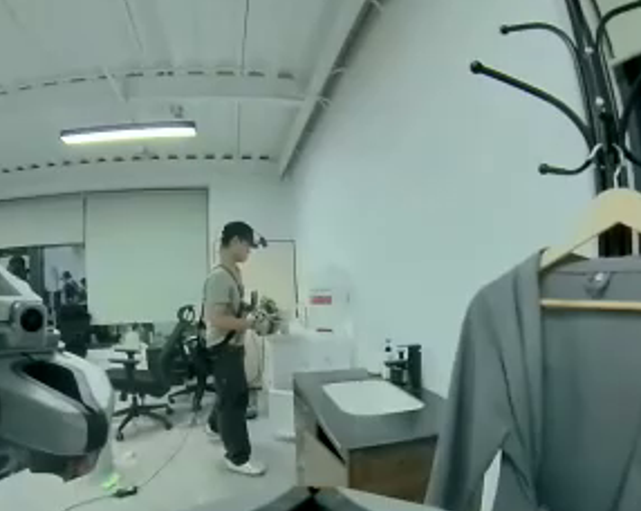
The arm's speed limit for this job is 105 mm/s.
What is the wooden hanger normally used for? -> Hanging up clothes
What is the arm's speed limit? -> 105 mm/s
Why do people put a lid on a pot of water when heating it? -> A lid traps heat so the water boils faster.
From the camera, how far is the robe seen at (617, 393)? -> About 0.33 m.
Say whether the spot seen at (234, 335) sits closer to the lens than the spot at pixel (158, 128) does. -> Yep.
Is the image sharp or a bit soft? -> A bit soft
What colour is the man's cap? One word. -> Black
